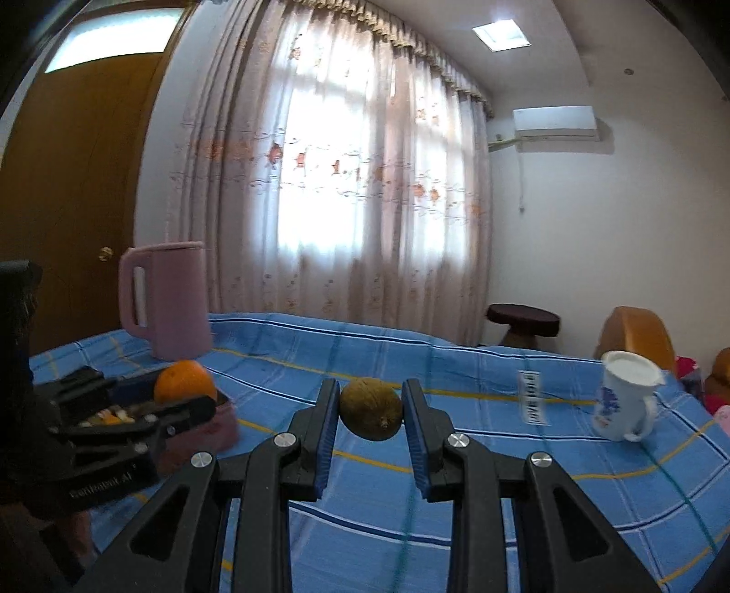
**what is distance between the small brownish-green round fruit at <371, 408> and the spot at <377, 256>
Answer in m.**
~1.42 m

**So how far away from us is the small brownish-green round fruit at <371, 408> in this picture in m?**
~0.11 m

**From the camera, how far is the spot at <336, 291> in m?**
~1.41 m

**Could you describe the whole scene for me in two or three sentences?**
A black gripper holds a small round brownish fruit above a table covered with a blue checked cloth. A pink jug, a container with an orange fruit and a white mug are also on the table, and part of another black gripper shows at the left. Behind them are a tall curtained window, a wooden door and a wall-mounted air conditioner.

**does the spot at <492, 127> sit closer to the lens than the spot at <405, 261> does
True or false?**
False

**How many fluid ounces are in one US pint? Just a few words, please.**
16 US fluid ounces

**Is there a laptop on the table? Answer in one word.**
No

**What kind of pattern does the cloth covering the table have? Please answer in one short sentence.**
It has a plaid pattern of white, dark and yellow lines on blue.

